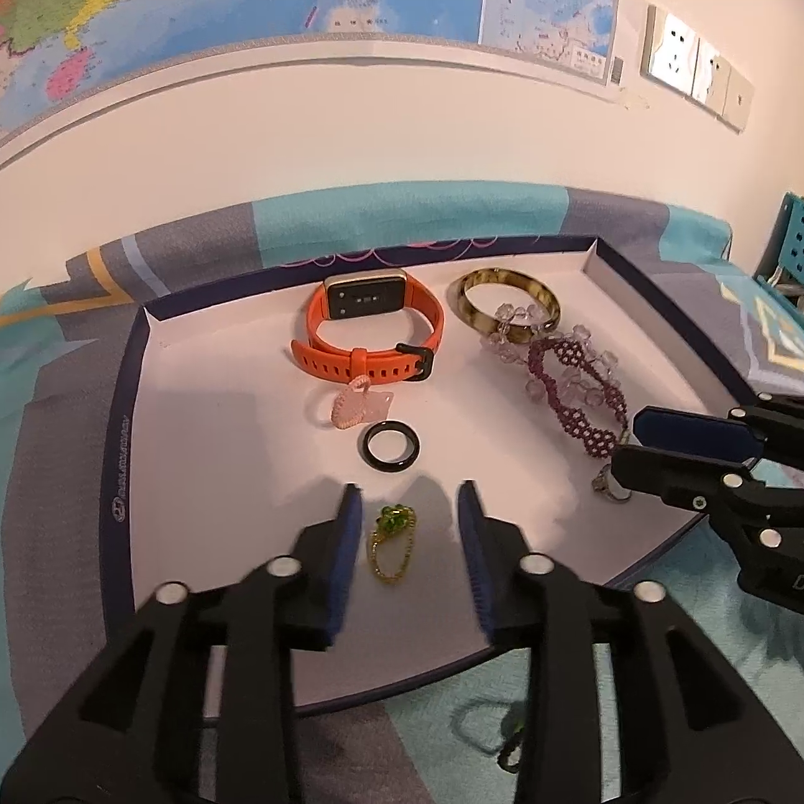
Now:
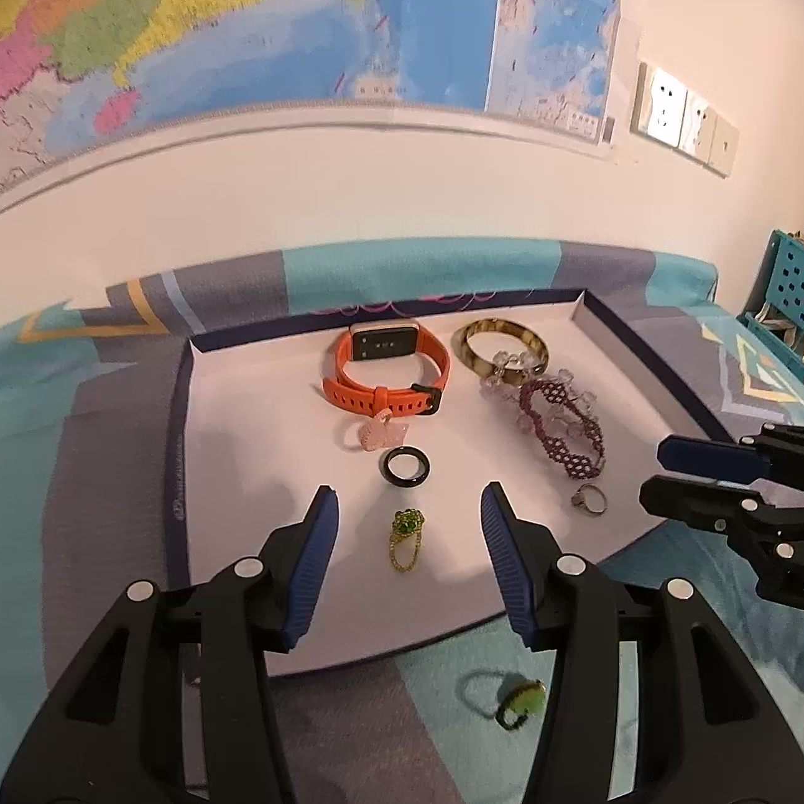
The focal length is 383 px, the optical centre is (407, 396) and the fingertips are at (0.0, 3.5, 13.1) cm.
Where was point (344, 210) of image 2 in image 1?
[321, 153]
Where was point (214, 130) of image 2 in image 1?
[171, 79]
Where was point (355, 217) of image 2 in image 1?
[334, 160]
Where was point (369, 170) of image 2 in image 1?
[347, 108]
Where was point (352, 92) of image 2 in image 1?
[326, 26]
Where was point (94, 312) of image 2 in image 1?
[54, 288]
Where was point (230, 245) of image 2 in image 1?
[195, 201]
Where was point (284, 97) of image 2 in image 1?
[248, 36]
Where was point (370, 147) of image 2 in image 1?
[348, 84]
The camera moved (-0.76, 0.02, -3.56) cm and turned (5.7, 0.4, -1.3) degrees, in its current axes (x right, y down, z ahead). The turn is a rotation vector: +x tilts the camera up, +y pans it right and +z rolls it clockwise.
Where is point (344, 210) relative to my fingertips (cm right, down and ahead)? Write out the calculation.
Same point in image 1: (321, 153)
Lens distortion: too large to triangulate
Depth by eye ≈ 26.1 cm
Right of the camera ≈ -4.7 cm
Down from the camera ≈ -14.0 cm
Offset = (right, down, depth) - fingertips = (-4.7, -14.0, 26.1) - (0.0, 3.5, 13.1) = (-4.7, -17.5, 13.0) cm
Between the fingers? no
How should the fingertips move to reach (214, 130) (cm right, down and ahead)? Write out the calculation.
Same point in image 1: (171, 79)
Lens distortion: too large to triangulate
Depth by eye ≈ 18.7 cm
Right of the camera ≈ -13.0 cm
Down from the camera ≈ -17.9 cm
Offset = (right, down, depth) - fingertips = (-13.0, -17.9, 18.7) - (0.0, 3.5, 13.1) = (-13.0, -21.4, 5.6) cm
Between the fingers? no
